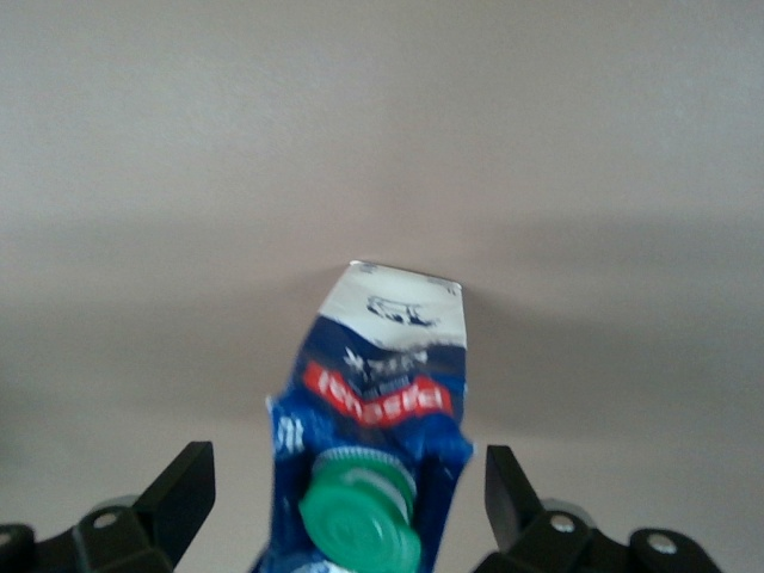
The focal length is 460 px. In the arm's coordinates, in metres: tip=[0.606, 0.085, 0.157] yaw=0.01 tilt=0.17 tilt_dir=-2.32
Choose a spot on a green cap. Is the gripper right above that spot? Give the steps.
Green cap: at (358, 525)
Spot straight below the gripper: (354, 456)
Error right in the picture ≈ 0.009 m
Error up in the picture ≈ 0.011 m (as if seen from straight overhead; perspective puts the point's pixel below the landing spot)
Picture right, in the arm's axes = (cos(yaw), sin(yaw)) = (cos(0.01), sin(0.01)) = (1.000, 0.010)
Picture up, in the arm's axes = (-sin(yaw), cos(yaw)) = (-0.010, 1.000)
Move = error right * picture right + error up * picture up = 0.009 * (1.000, 0.010) + 0.011 * (-0.010, 1.000) = (0.009, 0.011) m
Goal = tip + move = (0.606, 0.085) + (0.009, 0.011) = (0.615, 0.096) m
Distance to move = sqrt(0.009^2 + 0.011^2) = 0.014 m
Lined up (within 0.02 m)? 0.014 < 0.02, so yes
